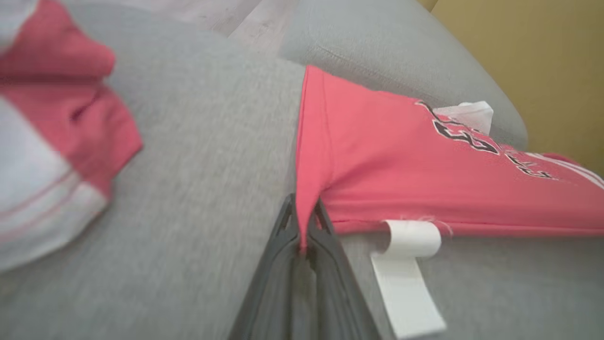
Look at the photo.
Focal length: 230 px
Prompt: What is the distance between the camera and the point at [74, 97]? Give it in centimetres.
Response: 8.9 cm from the camera.

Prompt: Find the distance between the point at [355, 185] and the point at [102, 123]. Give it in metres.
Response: Approximately 0.116 m.

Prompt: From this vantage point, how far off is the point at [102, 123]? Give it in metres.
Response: Maybe 0.090 m.

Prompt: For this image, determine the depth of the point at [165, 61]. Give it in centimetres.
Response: The depth is 15.7 cm.

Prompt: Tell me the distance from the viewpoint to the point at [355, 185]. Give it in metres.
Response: It's roughly 0.124 m from the lens.

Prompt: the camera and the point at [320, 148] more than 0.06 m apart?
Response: yes

